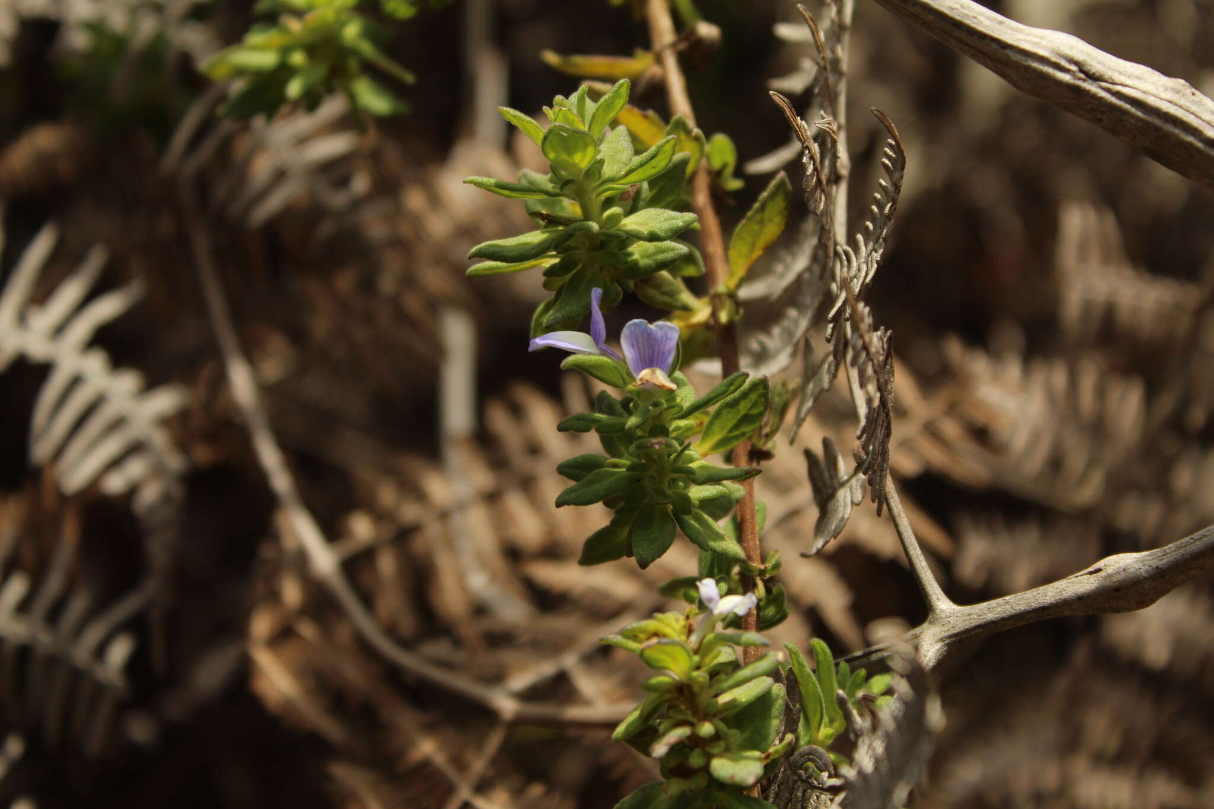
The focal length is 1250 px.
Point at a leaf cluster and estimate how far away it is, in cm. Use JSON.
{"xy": [597, 210], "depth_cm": 10.2}
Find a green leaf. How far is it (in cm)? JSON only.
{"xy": [759, 228], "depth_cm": 11.0}
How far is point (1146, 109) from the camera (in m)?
0.100
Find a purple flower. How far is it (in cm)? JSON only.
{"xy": [633, 341], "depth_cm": 9.7}
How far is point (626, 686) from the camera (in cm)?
15.8
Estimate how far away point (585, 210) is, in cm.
10.2
